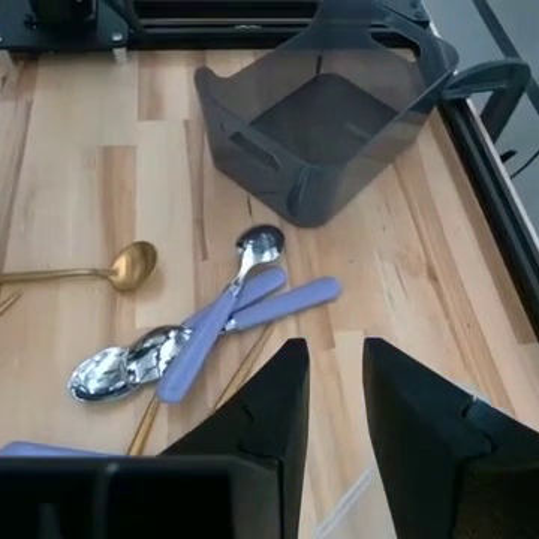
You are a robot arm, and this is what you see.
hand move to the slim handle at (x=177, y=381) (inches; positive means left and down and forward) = [3, 4, 6]
